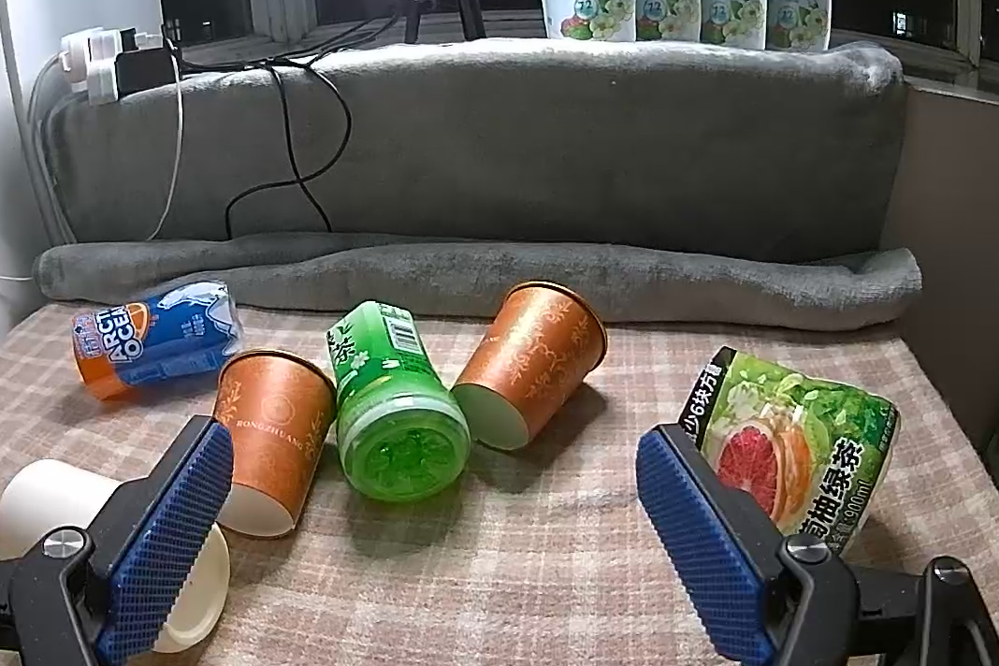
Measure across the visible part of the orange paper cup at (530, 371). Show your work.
True size ≈ 5.7 cm
Opposite edges: (487, 333), (565, 401)
Size in pixels = √((565 − 487)² + (401 − 333)²) = 103 px
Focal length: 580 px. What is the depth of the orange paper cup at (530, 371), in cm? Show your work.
Distance from the camera = focal length × true size / size in pixels = 580 × 5.7 / 103 = 32.1 cm
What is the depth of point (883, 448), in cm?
16.6
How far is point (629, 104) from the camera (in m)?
0.389
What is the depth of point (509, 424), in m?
0.289
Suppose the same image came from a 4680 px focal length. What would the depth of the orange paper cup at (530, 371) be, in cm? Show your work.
Distance from the camera = focal length × true size / size in pixels = 4680 × 5.7 / 103 = 259.0 cm
